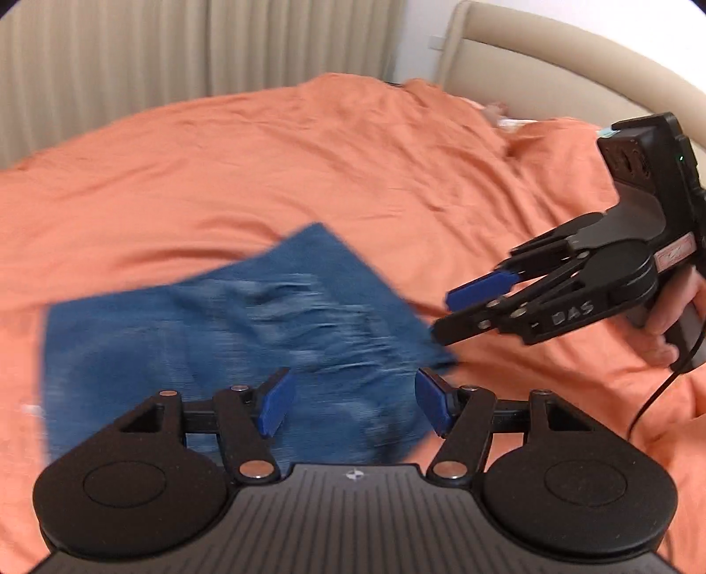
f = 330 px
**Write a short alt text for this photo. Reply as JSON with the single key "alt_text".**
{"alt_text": "A piece of blue fabric lies on an orange-covered bed, with black gripper jaws in front and a hand holding another gripper at the right."}

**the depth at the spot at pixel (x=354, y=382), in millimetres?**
270 mm

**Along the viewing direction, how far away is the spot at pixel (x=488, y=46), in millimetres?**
1162 mm

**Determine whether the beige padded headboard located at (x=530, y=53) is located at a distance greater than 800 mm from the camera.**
yep

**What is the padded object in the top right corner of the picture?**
It is a beige padded headboard.

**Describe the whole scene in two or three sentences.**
A folded piece of dark blue cloth lies on a bed with rumpled orange bedding. Black gripper jaws with blue tips reach in from the bottom edge, and a hand at the right holds a similar black gripper. Behind the bed are pale curtains and a padded headboard.

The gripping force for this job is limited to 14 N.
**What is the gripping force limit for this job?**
14 N

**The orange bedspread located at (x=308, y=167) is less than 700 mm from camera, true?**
yep

